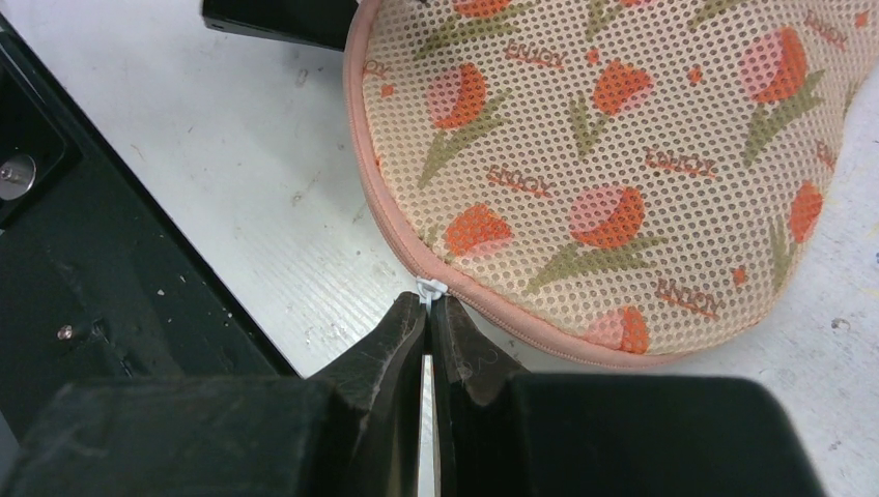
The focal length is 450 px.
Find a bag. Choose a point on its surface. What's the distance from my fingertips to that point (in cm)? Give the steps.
Where the fingertips would meet: at (427, 303), depth ~ 14.9 cm
Bag: at (599, 137), depth ~ 15.6 cm
Ahead = object depth - fingertip depth = 15.6 - 14.9 = 0.7 cm
Right of the fingertips ~ 6.0 cm
Down from the fingertips ~ -5.7 cm
Distance = sqrt(ahead**2 + right**2 + down**2) = sqrt(0.7**2 + 6.0**2 + (-5.7)**2) = 8.3 cm
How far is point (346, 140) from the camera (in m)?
0.238
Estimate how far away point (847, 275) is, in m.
0.177
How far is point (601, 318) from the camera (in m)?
0.138
